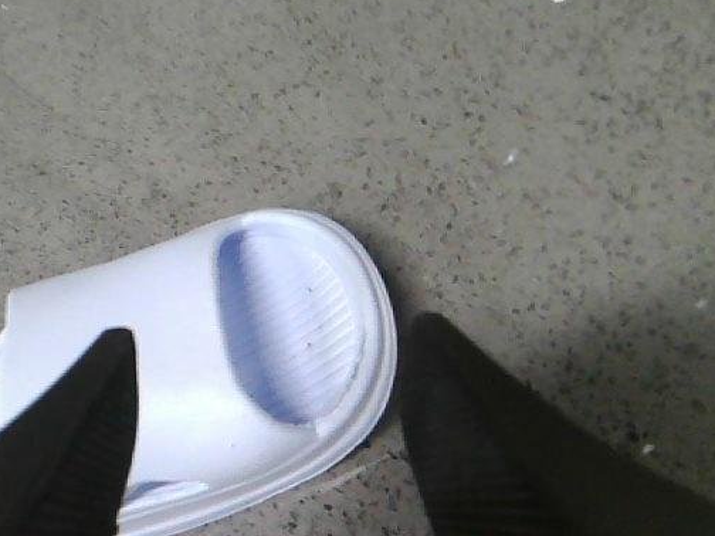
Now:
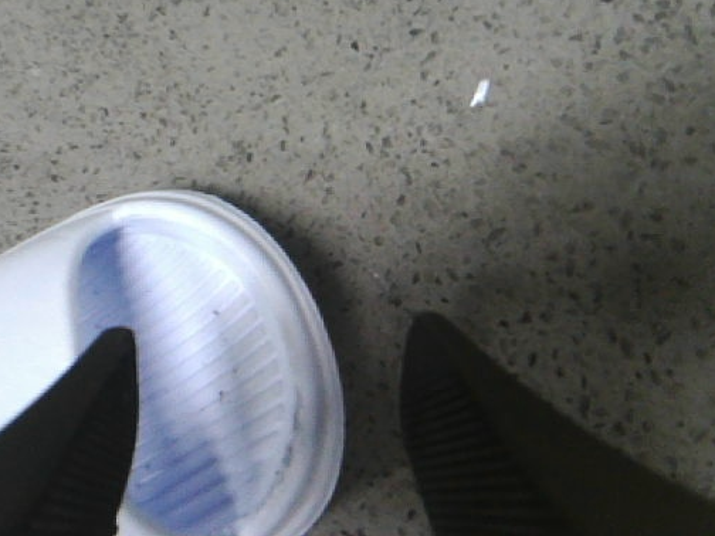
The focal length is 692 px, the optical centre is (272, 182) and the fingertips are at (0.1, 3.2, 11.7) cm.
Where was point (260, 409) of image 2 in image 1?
[336, 351]
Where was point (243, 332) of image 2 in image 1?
[328, 301]
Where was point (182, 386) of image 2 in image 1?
[281, 341]
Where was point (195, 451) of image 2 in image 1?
[288, 385]
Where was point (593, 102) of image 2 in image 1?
[589, 165]
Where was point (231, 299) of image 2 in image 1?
[322, 278]
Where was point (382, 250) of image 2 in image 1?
[432, 259]
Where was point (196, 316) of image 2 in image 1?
[295, 293]
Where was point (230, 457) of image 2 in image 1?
[313, 385]
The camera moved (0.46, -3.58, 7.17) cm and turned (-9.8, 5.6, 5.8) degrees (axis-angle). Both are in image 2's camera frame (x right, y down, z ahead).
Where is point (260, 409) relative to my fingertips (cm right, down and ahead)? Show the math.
In image 1: (336, 351)
Lens distortion: small
Without the rotation = (336, 351) rotated by (9.8, -5.6, -5.8) degrees = (278, 225)
Parallax in y = 225 − 409 = -184 px
Pixels from centre = 225 − 182 = 43 px
Depth = (focal length × move down − pixels from centre × move ahead) ÷ parallax = (692 × (-3.58) − 43 × 7.17) ÷ (-184) = (-2477.36 − 308.31) ÷ (-184) = -2785.67 ÷ (-184) = 15.1 cm
Right of the camera = (x − centre x) × depth ÷ focal length = (260 − 272) × 15.1 ÷ 692 = -0.3 cm
Down from the camera = (y − centre y) × depth ÷ focal length = (409 − 182) × 15.1 ÷ 692 = 5.0 cm
From the fingertips = (right, down, depth) − fingertips = (-0.3, 5.0, 15.1) − (0.1, 3.2, 11.7) = (-0.4, 1.8, 3.4) cm
Would closing now pinch that exact spot? no
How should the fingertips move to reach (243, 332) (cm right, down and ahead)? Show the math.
In image 1: (328, 301)
Lens distortion: small
Without the rotation = (328, 301) rotated by (9.8, -5.6, -5.8) degrees = (265, 179)
Parallax in y = 179 − 332 = -153 px
Pixels from centre = 179 − 182 = -3 px
Depth = (focal length × move down − pixels from centre × move ahead) ÷ parallax = (692 × (-3.58) − (-3) × 7.17) ÷ (-153) = (-2477.36 − (-21.51)) ÷ (-153) = -2455.85 ÷ (-153) = 16.1 cm
Right of the camera = (x − centre x) × depth ÷ focal length = (243 − 272) × 16.1 ÷ 692 = -0.7 cm
Down from the camera = (y − centre y) × depth ÷ focal length = (332 − 182) × 16.1 ÷ 692 = 3.5 cm
From the fingertips = (right, down, depth) − fingertips = (-0.7, 3.5, 16.1) − (0.1, 3.2, 11.7) = (-0.8, 0.3, 4.4) cm
Would closing now pinch that exact spot? no
